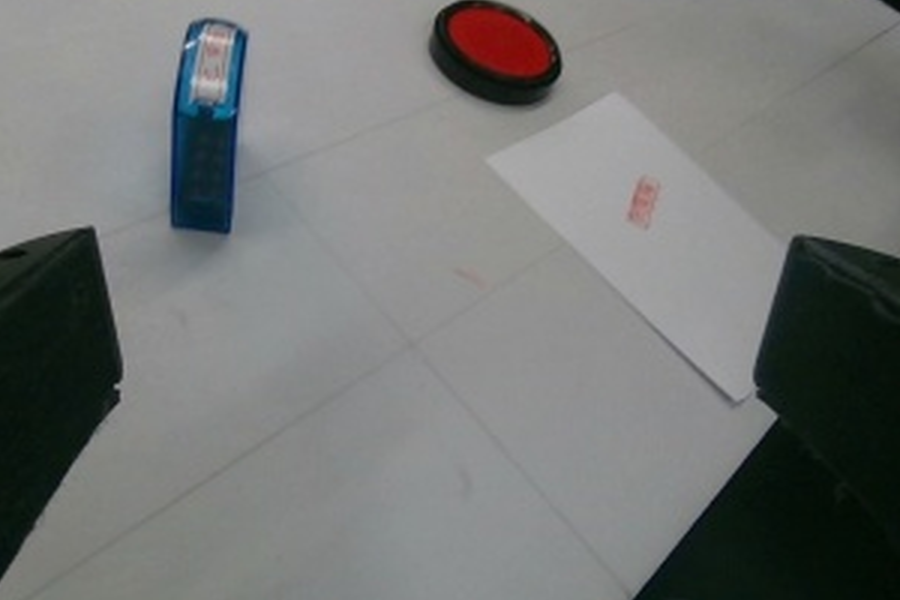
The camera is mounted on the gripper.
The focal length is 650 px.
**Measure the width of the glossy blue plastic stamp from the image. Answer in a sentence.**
It measures about 0.018 m.

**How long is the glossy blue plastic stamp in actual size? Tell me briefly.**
Roughly 0.071 m.

